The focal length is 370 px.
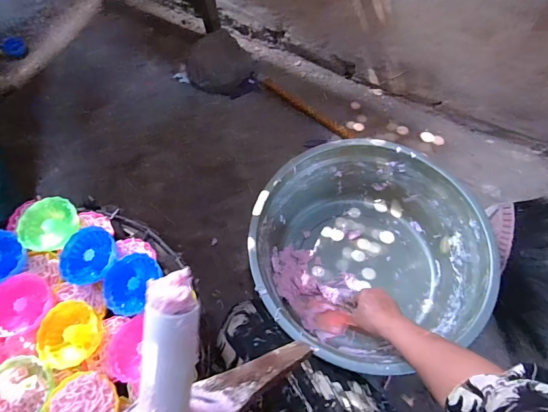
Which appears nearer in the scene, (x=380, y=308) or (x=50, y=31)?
(x=380, y=308)

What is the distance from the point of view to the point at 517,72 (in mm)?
733

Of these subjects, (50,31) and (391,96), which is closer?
(391,96)

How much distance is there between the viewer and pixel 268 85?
0.993 meters

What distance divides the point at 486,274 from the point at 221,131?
0.672 meters

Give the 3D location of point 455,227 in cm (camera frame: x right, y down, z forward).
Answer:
(35.1, 4.1, 70.7)

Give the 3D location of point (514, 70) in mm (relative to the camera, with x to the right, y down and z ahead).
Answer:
(479, -270, 732)

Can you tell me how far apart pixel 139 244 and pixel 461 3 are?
70.9cm

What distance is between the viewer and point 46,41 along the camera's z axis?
117.1 centimetres

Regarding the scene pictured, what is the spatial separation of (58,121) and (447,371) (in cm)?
102.3

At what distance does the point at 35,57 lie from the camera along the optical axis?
1.149 metres

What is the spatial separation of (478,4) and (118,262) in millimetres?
740

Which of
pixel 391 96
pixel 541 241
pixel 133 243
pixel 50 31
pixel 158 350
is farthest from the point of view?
pixel 50 31

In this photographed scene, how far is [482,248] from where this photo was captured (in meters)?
0.638

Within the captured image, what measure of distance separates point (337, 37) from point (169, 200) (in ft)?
1.914

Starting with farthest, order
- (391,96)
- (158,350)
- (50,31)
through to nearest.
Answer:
(50,31), (391,96), (158,350)

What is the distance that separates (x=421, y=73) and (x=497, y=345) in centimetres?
59.7

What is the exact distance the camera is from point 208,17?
99.1cm

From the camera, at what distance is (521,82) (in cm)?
75.0

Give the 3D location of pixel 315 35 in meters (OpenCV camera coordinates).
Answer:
(0.110, -0.448, 0.967)

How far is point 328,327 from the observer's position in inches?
28.65

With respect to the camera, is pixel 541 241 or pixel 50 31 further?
pixel 50 31

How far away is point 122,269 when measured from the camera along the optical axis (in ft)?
1.246
